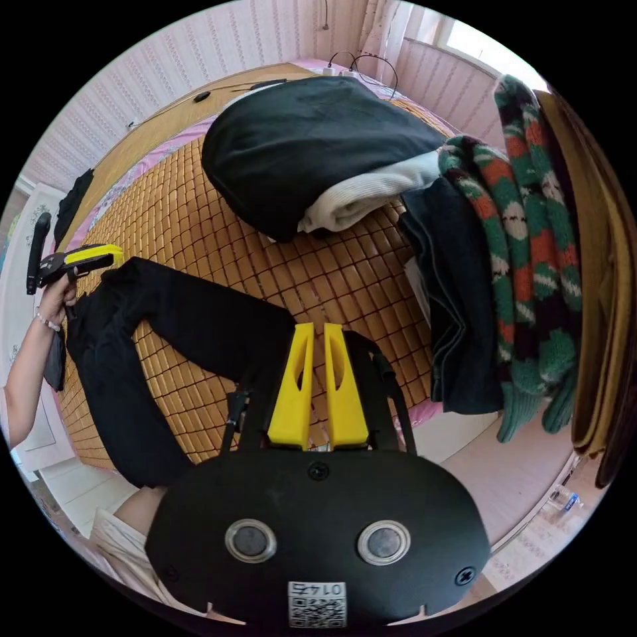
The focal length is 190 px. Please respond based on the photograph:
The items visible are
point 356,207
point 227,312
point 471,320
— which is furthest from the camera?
point 227,312

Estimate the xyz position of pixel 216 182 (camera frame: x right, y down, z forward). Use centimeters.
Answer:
(-14.4, -19.9, 19.0)

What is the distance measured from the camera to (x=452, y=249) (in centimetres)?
13.1

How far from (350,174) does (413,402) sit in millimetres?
345

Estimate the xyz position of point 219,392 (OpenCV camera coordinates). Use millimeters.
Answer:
(-173, 117, 283)

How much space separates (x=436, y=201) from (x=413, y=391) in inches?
11.10

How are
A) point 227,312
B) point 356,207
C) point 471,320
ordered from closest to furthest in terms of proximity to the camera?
1. point 471,320
2. point 356,207
3. point 227,312

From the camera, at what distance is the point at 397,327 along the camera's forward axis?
0.958 feet

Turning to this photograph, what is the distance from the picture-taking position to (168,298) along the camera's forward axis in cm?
28.4

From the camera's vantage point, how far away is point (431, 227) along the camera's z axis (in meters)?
0.148

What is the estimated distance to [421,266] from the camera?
7.18 inches

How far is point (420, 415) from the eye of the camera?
0.956 feet

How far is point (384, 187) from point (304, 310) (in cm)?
20.6

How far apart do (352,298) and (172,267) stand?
0.360 m

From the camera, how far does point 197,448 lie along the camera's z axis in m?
0.274

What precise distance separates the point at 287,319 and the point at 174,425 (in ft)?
1.083

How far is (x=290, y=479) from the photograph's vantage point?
41mm

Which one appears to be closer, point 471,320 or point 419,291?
point 471,320

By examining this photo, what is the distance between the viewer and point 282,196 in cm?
17.2

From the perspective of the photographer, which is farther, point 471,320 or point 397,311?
point 397,311

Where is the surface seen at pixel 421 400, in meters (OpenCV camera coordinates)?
(0.179, 0.133, 0.284)

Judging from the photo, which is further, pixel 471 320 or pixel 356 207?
pixel 356 207

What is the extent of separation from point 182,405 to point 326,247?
399 mm
